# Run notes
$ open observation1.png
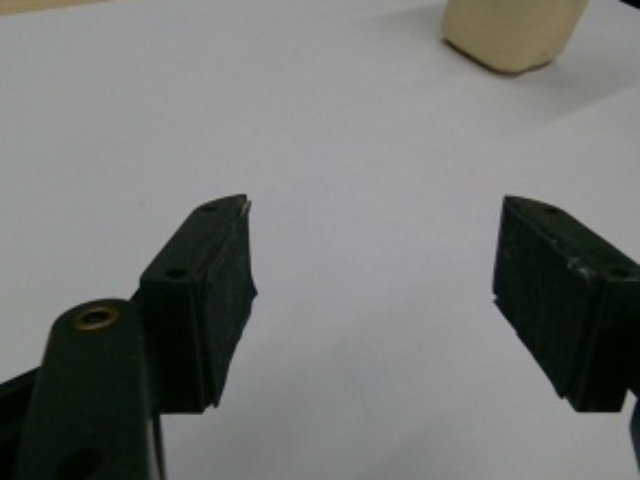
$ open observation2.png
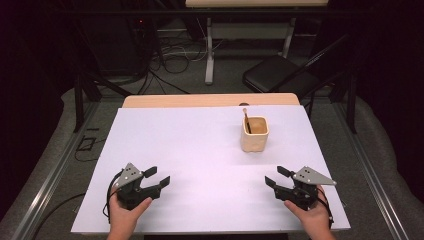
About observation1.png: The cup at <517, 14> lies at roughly 31.9 cm from the camera.
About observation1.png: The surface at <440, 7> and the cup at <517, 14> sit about 12.9 cm from each other.
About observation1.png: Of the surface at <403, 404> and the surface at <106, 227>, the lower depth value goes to the surface at <403, 404>.
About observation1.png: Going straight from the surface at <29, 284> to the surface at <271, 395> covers 10.5 cm.
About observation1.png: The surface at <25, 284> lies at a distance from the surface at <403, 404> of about 15.1 cm.
